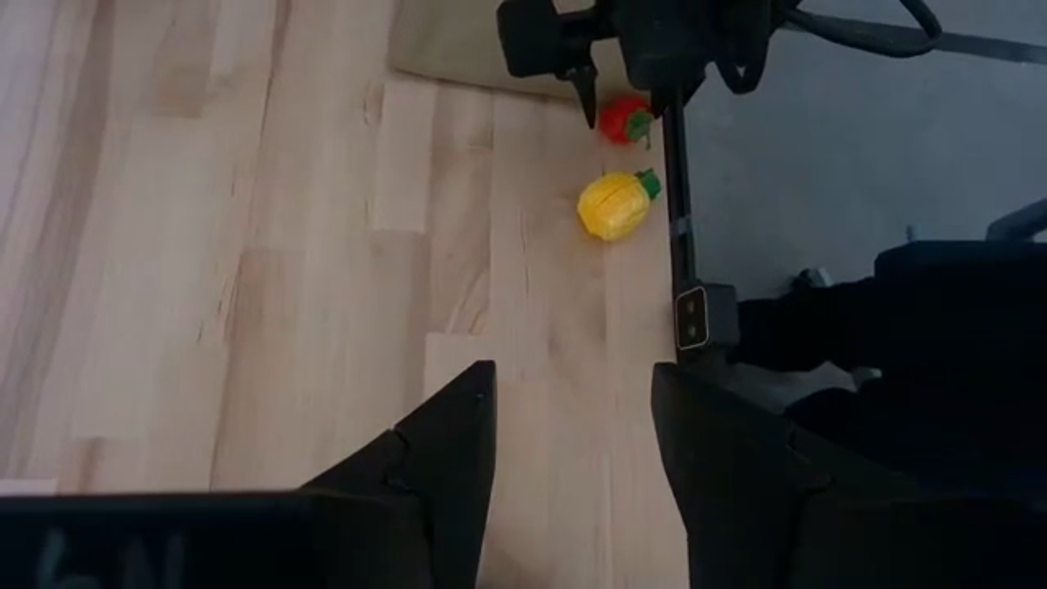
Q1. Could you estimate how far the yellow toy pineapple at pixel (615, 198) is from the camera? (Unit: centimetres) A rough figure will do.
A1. 40 centimetres

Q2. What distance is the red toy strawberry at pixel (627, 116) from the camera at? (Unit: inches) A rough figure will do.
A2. 17 inches

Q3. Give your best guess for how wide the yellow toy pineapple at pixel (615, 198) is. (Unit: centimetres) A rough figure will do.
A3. 5 centimetres

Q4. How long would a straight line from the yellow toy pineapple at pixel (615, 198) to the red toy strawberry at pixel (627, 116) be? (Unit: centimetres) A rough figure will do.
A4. 9 centimetres

